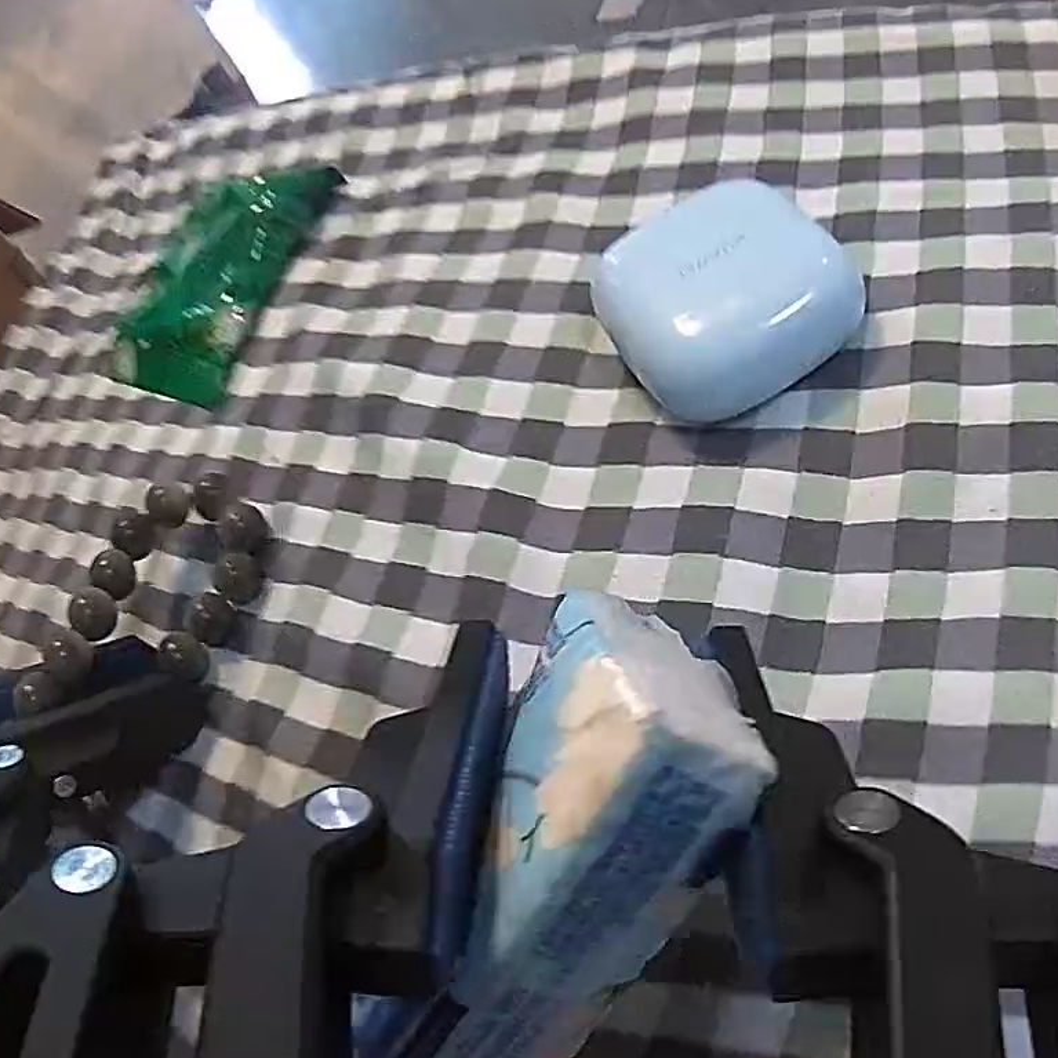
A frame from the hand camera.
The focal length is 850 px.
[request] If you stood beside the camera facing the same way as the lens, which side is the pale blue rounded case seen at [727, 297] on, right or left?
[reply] right
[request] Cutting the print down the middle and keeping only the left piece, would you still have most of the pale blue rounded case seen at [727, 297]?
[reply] no
